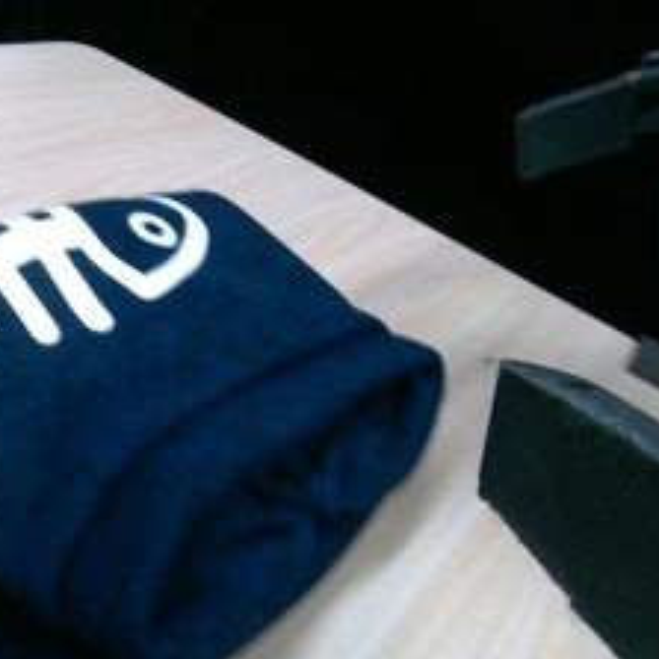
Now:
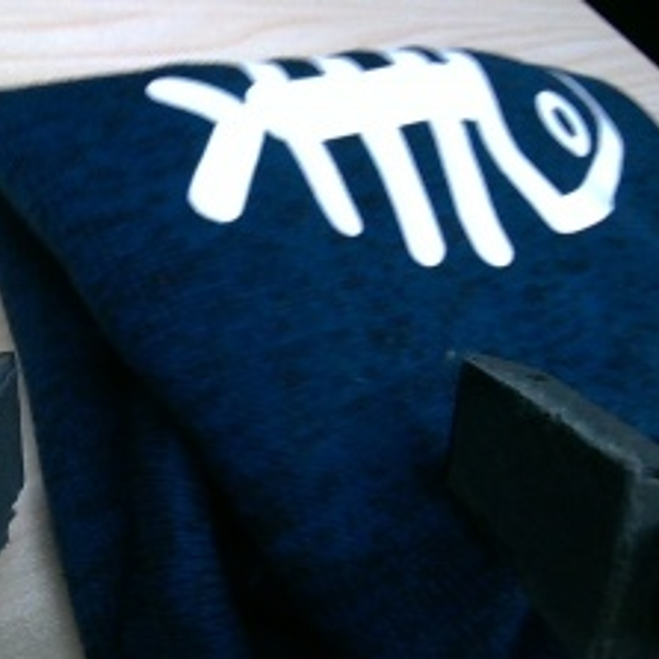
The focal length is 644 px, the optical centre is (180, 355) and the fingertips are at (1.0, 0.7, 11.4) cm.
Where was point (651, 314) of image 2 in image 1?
[210, 331]
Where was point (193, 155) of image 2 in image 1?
out of view
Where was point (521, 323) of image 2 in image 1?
[121, 360]
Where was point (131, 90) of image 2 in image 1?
out of view
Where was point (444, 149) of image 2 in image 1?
[52, 271]
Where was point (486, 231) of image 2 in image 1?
[92, 313]
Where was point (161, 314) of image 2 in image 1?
out of view
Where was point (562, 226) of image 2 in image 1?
[149, 294]
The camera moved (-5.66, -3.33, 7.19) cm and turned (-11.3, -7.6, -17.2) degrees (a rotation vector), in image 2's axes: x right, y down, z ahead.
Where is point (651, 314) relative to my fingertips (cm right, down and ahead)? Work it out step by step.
Match in image 1: (210, 331)
Lens distortion: small
Without the rotation = (210, 331) rotated by (11.3, 7.6, 17.2) degrees = (323, 225)
Shift in x = 323 − 651 = -328 px
Pixels from centre = 323 − 180 = 143 px
Depth = (focal length × move right − pixels from centre × move ahead) / shift = (644 × (-5.66) − 143 × 7.19) / (-328) = (-3645.04 − 1028.17) / (-328) = -4673.21 / (-328) = 14.2 cm
Right of the camera = (x − centre x) × depth / focal length = (651 − 180) × 14.2 / 644 = 10.4 cm
Down from the camera = (y − centre y) × depth / focal length = (314 − 355) × 14.2 / 644 = -0.9 cm
Offset = (right, down, depth) − fingertips = (10.4, -0.9, 14.2) − (1.0, 0.7, 11.4) = (9.4, -1.6, 2.8) cm
Between the fingers? no
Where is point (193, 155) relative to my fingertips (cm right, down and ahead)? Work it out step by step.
Match in image 1: out of view, so can't triangulate
Depth ≈ 11.5 cm
Right of the camera = (x − centre x) × depth / focal length = (193 − 180) × 11.5 / 644 = 0.2 cm
Down from the camera = (y − centre y) × depth / focal length = (155 − 355) × 11.5 / 644 = -3.6 cm
Offset = (right, down, depth) − fingertips = (0.2, -3.6, 11.5) − (1.0, 0.7, 11.4) = (-0.8, -4.3, 0.1) cm
Between the fingers? no
